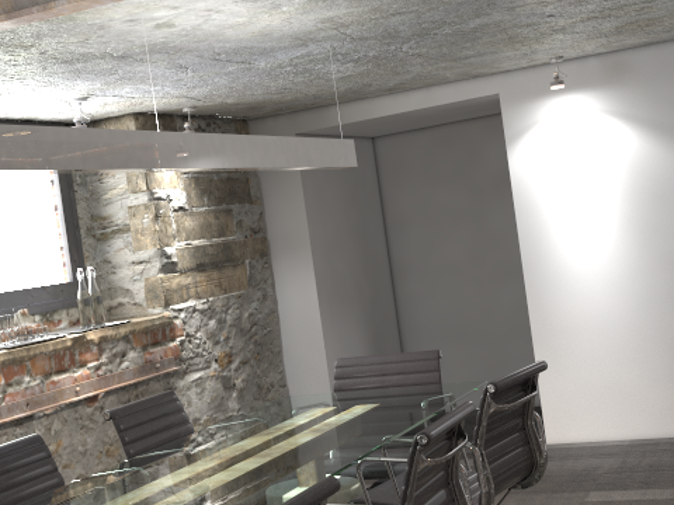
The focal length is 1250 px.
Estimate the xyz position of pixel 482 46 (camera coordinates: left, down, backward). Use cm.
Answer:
(-69, -97, -597)

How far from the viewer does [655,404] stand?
22.9 ft

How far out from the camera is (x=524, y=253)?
23.6 ft

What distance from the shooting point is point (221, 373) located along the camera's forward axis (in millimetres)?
6979

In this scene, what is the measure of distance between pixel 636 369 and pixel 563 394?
0.43 metres

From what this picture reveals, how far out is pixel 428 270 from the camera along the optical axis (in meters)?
8.85

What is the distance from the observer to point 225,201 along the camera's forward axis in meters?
7.32

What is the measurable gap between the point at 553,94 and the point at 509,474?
3379mm

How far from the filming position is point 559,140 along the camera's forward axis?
7079mm

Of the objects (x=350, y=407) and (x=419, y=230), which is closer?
(x=350, y=407)

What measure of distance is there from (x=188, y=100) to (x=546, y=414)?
2738 millimetres

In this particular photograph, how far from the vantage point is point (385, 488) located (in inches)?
170

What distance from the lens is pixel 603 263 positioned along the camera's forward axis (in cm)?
703

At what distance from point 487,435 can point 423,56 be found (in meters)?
2.46

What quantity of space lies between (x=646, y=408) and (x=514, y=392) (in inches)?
118

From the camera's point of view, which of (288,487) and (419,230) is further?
(419,230)

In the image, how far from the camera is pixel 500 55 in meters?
6.39

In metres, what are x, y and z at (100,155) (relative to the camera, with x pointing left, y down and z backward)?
(0.64, -0.26, -3.34)

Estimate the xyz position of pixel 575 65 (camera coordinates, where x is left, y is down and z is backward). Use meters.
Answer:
(-1.32, -1.04, -7.02)

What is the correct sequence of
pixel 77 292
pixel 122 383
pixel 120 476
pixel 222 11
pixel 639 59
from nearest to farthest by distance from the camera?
1. pixel 120 476
2. pixel 222 11
3. pixel 122 383
4. pixel 77 292
5. pixel 639 59

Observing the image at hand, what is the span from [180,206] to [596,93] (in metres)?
2.38

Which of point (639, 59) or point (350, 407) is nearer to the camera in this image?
point (350, 407)

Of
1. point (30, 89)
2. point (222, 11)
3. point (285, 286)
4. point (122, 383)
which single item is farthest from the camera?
point (285, 286)
